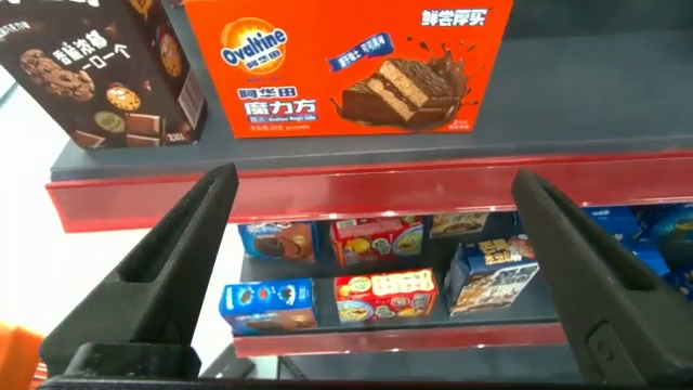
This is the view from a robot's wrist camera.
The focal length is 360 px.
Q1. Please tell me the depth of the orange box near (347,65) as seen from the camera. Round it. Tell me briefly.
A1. I'd say 21 centimeters.

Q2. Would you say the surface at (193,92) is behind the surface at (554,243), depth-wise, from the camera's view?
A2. Yes

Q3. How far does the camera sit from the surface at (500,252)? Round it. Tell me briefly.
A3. The depth is 47 centimeters.

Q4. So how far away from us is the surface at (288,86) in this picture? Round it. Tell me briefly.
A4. The camera is 22 centimeters from the surface at (288,86).

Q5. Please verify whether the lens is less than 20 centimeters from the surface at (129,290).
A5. Yes

